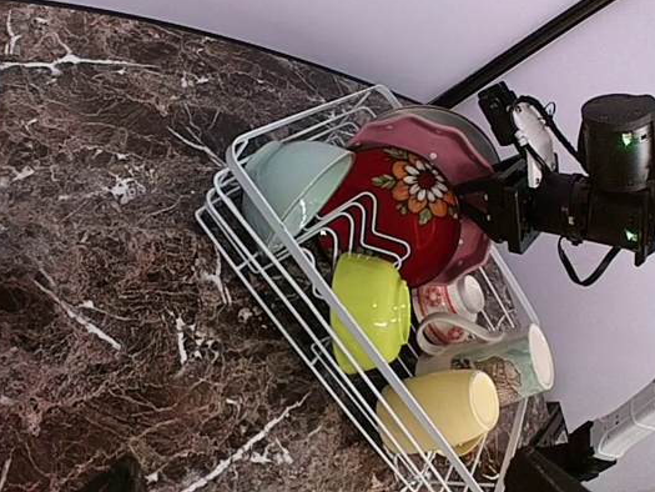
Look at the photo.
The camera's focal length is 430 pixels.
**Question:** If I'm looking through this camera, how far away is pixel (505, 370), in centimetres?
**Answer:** Around 39.6 centimetres

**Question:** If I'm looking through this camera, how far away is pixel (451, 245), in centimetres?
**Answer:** Around 43.8 centimetres

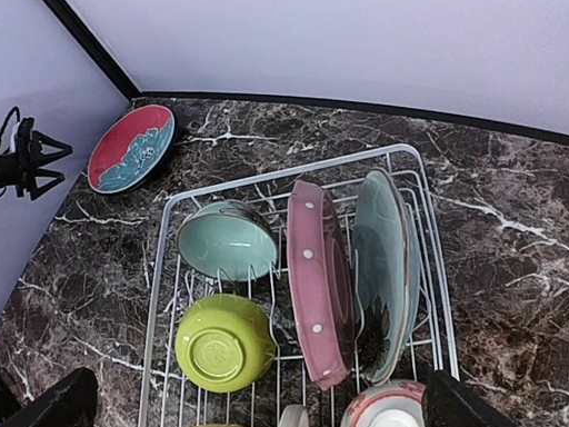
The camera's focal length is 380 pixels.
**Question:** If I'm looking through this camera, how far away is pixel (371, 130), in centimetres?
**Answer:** Around 55.9 centimetres

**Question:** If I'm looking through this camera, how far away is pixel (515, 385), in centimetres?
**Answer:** Around 33.0 centimetres

